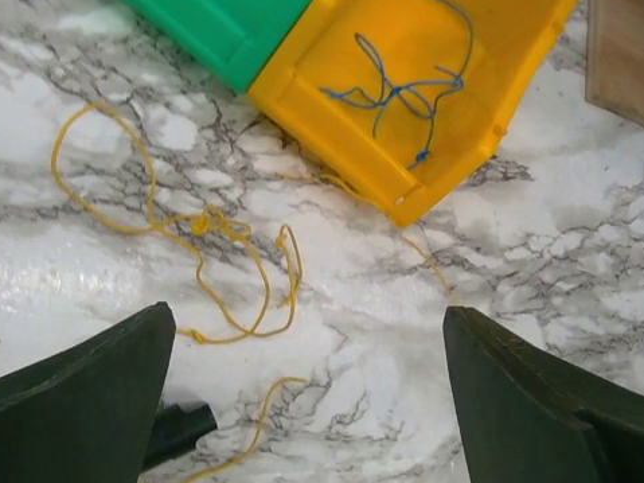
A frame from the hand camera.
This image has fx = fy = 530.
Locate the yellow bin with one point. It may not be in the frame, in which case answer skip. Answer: x=344, y=125
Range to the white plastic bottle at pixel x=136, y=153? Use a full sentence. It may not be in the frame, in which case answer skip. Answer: skip
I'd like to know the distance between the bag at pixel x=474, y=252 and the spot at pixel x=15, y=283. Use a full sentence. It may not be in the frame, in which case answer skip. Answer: skip
